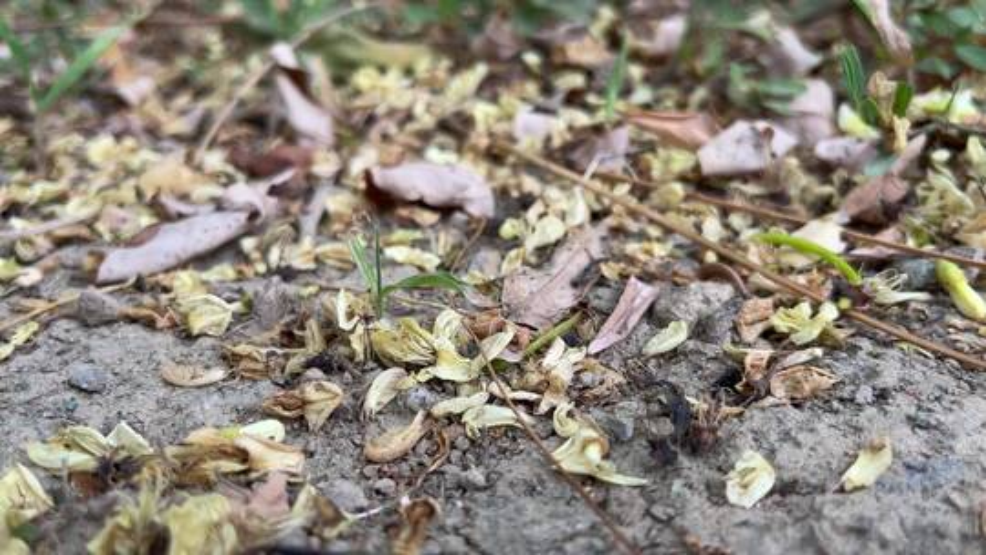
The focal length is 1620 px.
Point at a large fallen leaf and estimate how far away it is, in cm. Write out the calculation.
Position in the image: (172, 245)
Edges: (97, 272), (249, 216)
Size in the image = √((249 - 97)² + (272 - 216)²) = 162 px
Actual size ≈ 4.3 cm
Distance from the camera = focal length · actual size / size in the image = 1620 · 4.3 / 162 = 43.0 cm
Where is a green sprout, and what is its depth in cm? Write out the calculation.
Position in the image: (377, 276)
Edges: (353, 261), (461, 291)
Size in the image = √((461 - 353)² + (291 - 261)²) = 112 px
Actual size ≈ 2.7 cm
Distance from the camera = focal length · actual size / size in the image = 1620 · 2.7 / 112 = 39.1 cm
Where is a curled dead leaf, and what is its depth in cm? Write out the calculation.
Position in the image: (435, 187)
Edges: (366, 174), (493, 199)
Size in the image = √((493 - 366)² + (199 - 174)²) = 129 px
Actual size ≈ 3.6 cm
Distance from the camera = focal length · actual size / size in the image = 1620 · 3.6 / 129 = 45.2 cm
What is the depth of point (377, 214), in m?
0.452
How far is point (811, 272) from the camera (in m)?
0.409
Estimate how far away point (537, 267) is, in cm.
42.1
